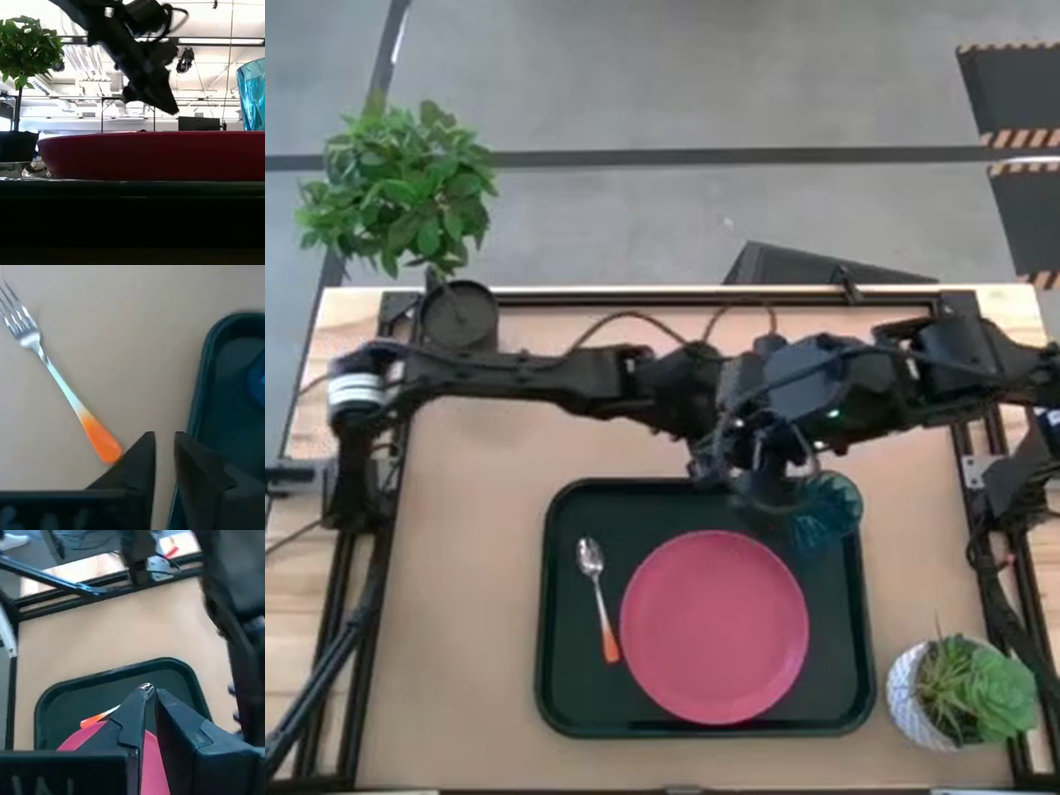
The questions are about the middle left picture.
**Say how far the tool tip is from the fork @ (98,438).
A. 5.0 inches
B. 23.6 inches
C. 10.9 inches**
A.

